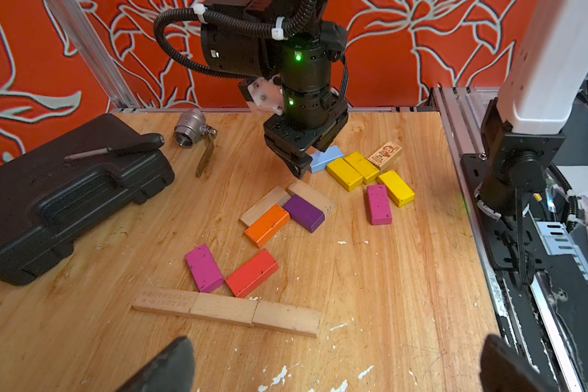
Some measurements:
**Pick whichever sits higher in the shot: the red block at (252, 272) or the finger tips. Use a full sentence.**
The red block at (252, 272) is higher in the shot.

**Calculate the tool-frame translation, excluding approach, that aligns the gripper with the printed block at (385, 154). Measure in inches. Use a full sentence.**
The alignment correction needed for the printed block at (385, 154) in the gripper's frame is 3.3 inches right and 3.5 inches down.

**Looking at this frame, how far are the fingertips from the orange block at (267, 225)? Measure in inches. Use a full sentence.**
The straight-line distance between the gripper tips and the orange block at (267, 225) is 13.1 inches.

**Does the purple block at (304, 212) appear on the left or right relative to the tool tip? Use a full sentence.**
Relative to the end effector, the purple block at (304, 212) falls on the left.

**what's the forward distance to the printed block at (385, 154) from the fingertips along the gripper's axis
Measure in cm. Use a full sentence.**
The approach-axis offset between the TCP and the printed block at (385, 154) is 39.7 centimetres.

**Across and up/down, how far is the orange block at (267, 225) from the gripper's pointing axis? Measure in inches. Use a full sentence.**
The alignment correction needed for the orange block at (267, 225) in gripper coordinates is 3.9 inches left and 5.7 inches down.

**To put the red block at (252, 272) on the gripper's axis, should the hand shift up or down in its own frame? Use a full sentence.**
In gripper coordinates, the vertical direction toward the red block at (252, 272) is down.

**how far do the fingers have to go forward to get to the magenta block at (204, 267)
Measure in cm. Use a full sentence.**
Along the gripper's pointing direction, the magenta block at (204, 267) lies ahead of the fingertips by 22.6 centimetres.

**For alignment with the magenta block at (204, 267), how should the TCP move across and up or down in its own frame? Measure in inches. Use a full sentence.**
The sideways and vertical offset from the gripper's axis to the magenta block at (204, 267) is 6.7 inches left and 6.6 inches down.

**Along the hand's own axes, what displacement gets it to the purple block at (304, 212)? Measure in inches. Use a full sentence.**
In the gripper's own frame, the offset from the fingertips to the purple block at (304, 212) is 1.8 inches left, 5.3 inches down and 11.8 inches forward.

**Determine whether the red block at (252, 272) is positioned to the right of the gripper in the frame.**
No.

